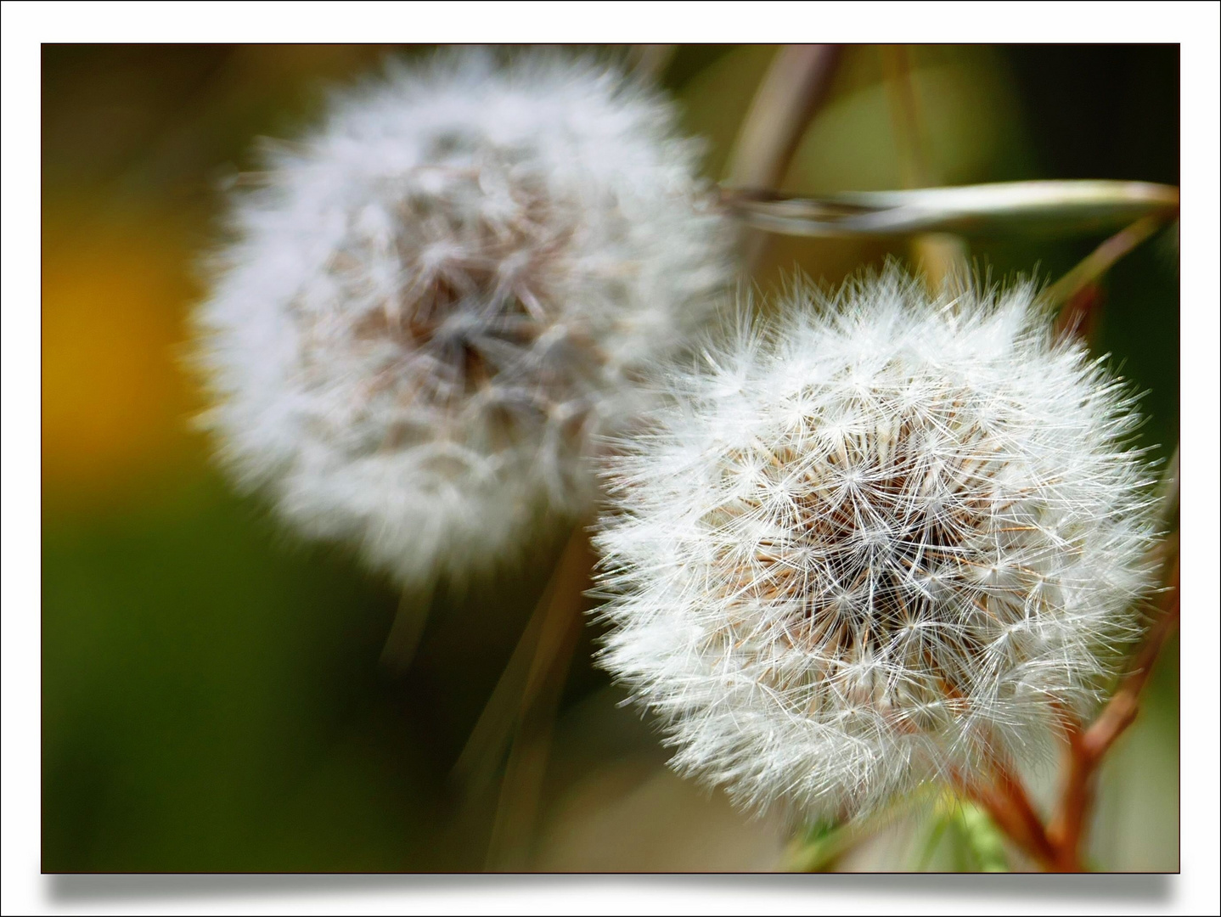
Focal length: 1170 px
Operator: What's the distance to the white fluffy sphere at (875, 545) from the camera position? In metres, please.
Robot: 0.083
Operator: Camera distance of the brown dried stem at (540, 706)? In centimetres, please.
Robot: 9.9
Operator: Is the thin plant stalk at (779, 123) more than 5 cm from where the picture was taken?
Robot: Yes
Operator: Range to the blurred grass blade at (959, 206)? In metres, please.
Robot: 0.094
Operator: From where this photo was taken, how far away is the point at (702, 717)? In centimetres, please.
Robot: 8.9
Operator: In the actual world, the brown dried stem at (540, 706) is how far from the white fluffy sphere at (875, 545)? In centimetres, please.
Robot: 3.3
